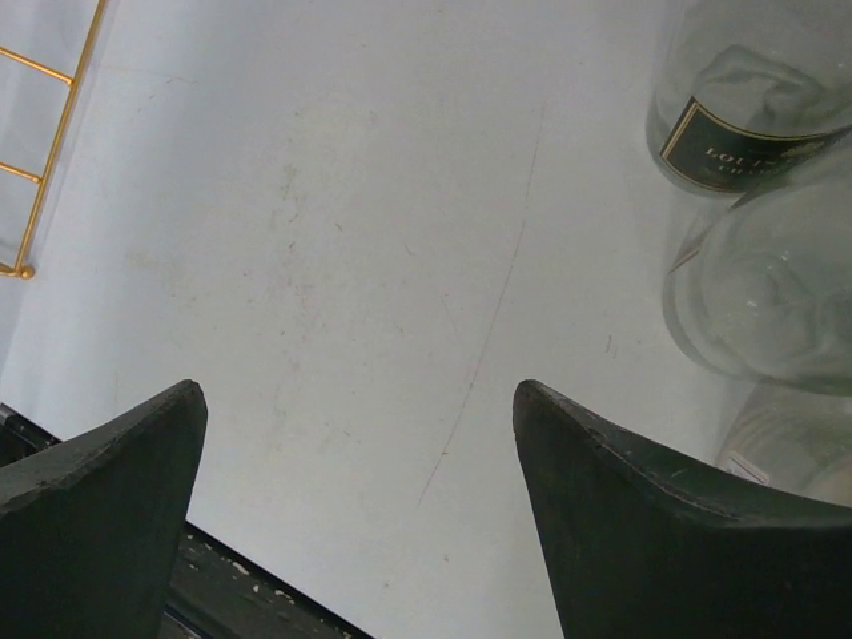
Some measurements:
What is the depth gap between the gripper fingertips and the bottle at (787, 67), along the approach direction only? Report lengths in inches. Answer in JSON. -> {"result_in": 4.0}
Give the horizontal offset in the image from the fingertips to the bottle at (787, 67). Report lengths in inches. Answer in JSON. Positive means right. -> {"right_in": 5.6}
